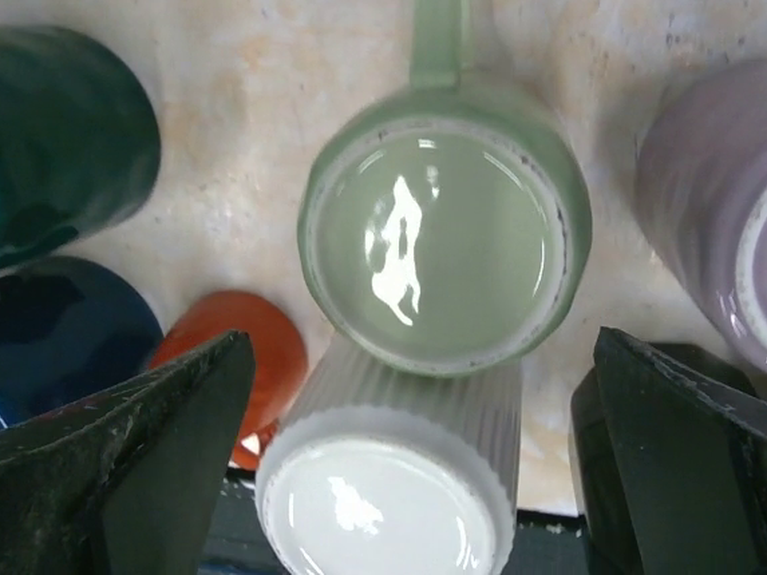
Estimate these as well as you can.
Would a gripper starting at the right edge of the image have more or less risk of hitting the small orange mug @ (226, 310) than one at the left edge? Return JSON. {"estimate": "less"}
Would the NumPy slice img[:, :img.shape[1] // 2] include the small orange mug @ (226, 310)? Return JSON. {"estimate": "yes"}
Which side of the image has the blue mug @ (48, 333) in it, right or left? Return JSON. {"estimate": "left"}
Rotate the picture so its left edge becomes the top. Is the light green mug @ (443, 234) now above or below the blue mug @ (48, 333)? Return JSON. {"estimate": "below"}
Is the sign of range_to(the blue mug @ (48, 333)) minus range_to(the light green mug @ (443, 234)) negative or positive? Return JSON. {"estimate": "positive"}
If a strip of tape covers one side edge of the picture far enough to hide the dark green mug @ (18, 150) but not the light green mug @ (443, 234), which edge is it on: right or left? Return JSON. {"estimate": "left"}
